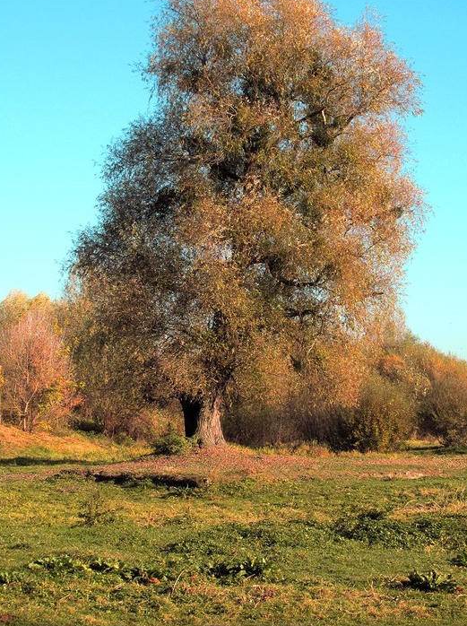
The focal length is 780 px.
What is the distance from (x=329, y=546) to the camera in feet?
40.8

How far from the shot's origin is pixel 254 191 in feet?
72.1

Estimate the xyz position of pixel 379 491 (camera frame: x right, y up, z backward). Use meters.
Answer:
(3.31, -4.04, -17.63)

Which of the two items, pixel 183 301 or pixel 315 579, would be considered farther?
pixel 183 301

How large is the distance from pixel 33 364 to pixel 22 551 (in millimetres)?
34774

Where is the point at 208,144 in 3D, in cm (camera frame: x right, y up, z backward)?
(-73, 491, -2283)

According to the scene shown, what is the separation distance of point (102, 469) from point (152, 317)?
14.4 ft

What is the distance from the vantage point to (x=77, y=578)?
393 inches

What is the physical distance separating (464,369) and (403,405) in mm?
9940

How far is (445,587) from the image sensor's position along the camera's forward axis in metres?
9.55

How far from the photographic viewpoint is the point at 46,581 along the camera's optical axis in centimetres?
982

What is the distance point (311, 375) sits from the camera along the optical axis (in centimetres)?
2349

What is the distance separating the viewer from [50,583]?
974 centimetres

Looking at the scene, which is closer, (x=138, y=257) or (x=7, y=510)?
(x=7, y=510)

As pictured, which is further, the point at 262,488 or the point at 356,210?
the point at 356,210

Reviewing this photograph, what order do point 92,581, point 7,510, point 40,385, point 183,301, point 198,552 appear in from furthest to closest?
point 40,385
point 183,301
point 7,510
point 198,552
point 92,581

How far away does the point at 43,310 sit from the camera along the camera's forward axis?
50392mm

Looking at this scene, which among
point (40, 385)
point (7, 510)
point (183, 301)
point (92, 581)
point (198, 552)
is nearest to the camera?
point (92, 581)

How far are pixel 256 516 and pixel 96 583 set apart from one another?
587cm

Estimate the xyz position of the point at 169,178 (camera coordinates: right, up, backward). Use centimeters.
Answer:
(-189, 400, -2321)

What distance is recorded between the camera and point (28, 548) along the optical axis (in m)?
12.1

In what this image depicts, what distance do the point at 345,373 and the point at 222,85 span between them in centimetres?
936

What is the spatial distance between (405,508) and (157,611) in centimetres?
794
